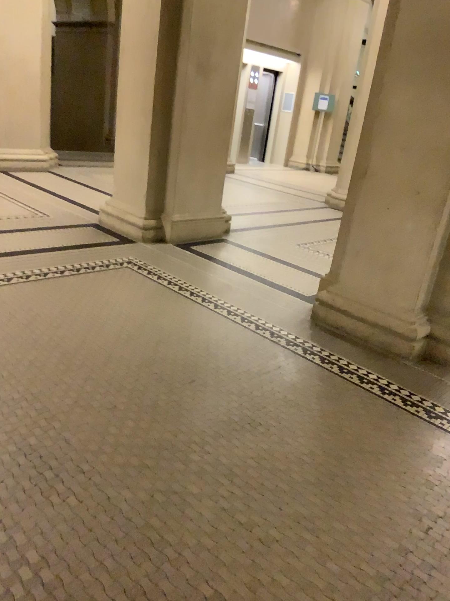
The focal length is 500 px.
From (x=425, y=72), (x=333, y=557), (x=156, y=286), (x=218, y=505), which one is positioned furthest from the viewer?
(x=156, y=286)

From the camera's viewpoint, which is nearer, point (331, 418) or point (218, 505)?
point (218, 505)

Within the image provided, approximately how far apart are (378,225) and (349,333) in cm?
70

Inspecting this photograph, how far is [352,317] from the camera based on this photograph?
10.5 feet

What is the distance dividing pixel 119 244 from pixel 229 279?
117cm

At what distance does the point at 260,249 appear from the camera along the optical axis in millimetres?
4683

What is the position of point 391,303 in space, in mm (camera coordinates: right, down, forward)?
(1021, 16, 3066)

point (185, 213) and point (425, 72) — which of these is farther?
point (185, 213)

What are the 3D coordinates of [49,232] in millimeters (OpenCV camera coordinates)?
(-1560, -601, 4429)

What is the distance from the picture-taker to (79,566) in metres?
1.42

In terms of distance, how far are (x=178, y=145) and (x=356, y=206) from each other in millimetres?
2012

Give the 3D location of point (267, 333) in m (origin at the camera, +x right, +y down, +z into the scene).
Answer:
(0.26, 0.20, 3.05)

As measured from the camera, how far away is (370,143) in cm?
301

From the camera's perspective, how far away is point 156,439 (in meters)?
1.99

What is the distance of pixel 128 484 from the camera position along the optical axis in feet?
5.71

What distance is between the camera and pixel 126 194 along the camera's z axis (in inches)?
190

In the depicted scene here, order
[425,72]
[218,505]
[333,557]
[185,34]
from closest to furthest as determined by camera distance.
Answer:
1. [333,557]
2. [218,505]
3. [425,72]
4. [185,34]

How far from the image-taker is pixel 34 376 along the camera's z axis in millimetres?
2292

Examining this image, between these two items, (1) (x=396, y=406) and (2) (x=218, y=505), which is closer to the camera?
(2) (x=218, y=505)

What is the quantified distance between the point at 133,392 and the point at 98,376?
0.69ft

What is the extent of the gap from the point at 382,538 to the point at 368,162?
215 cm

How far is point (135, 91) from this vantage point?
4.45m

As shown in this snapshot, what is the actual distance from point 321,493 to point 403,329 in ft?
4.91
